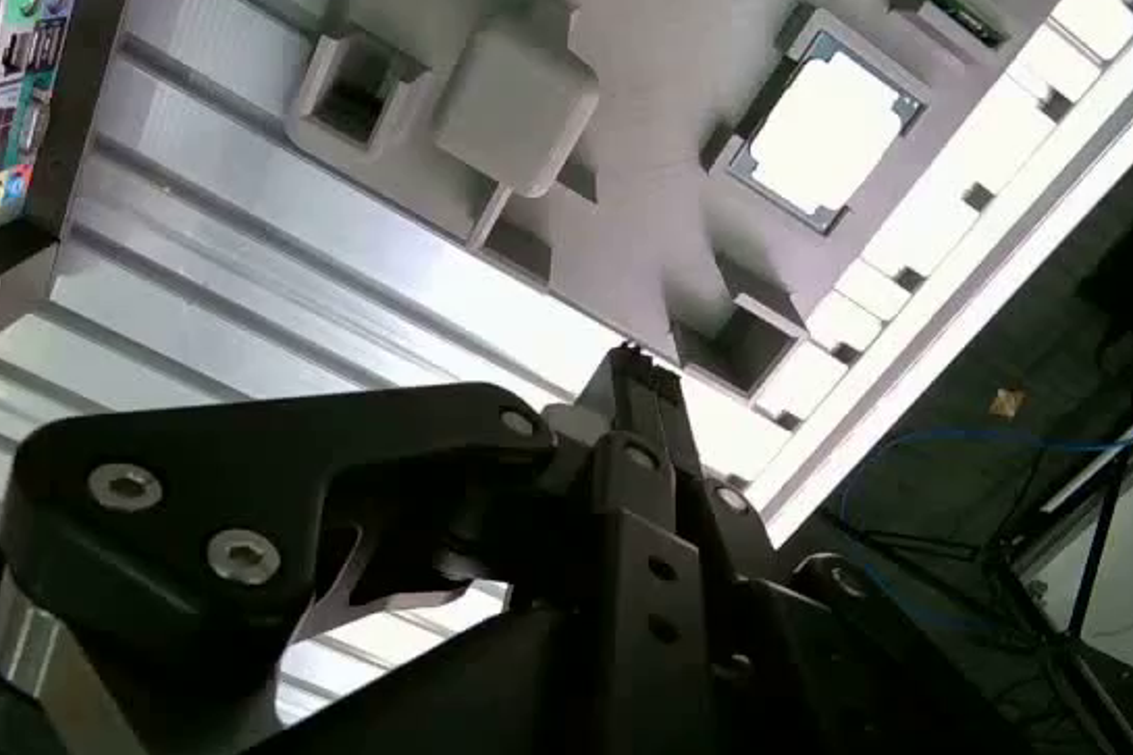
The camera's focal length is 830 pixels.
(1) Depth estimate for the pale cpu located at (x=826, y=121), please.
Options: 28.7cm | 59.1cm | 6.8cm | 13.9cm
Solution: 28.7cm
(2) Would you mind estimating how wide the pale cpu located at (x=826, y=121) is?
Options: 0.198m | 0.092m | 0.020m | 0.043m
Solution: 0.043m
